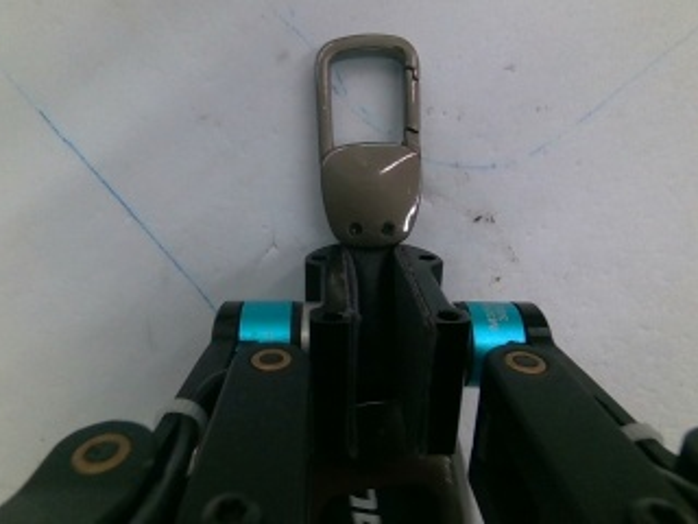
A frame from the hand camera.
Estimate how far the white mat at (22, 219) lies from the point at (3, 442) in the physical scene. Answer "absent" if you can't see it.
5.1 cm
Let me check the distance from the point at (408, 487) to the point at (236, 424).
3.9 cm
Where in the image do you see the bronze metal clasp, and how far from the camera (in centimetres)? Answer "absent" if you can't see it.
(369, 153), 8.3 cm
